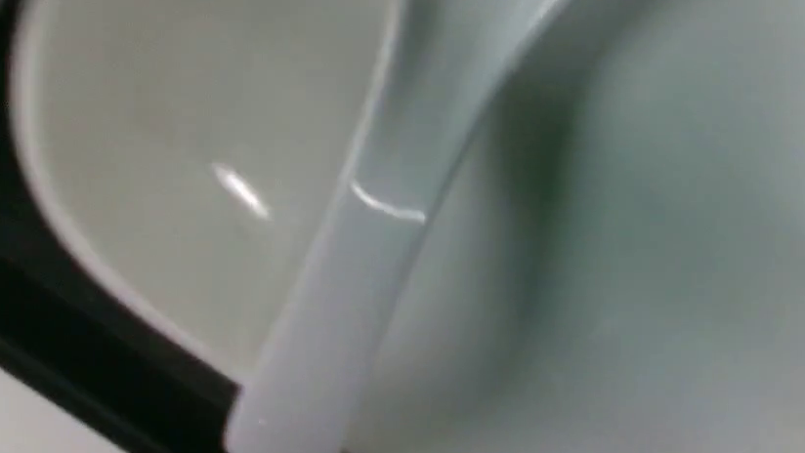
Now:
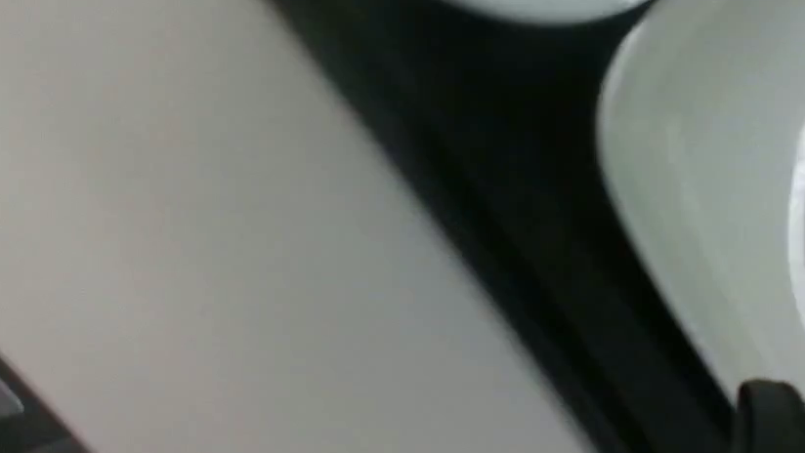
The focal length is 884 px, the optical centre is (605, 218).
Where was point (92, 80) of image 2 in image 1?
out of view
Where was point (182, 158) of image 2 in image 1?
out of view
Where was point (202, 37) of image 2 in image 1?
out of view
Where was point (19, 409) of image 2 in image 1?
out of view
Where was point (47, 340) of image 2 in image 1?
out of view
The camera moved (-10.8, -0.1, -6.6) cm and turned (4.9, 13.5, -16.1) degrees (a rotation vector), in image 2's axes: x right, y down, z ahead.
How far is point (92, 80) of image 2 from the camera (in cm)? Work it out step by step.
Same point in image 1: out of view, so can't triangulate
Estimated depth ≈ 20.3 cm
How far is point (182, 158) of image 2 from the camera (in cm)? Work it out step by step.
Same point in image 1: out of view, so can't triangulate
Estimated depth ≈ 20.7 cm
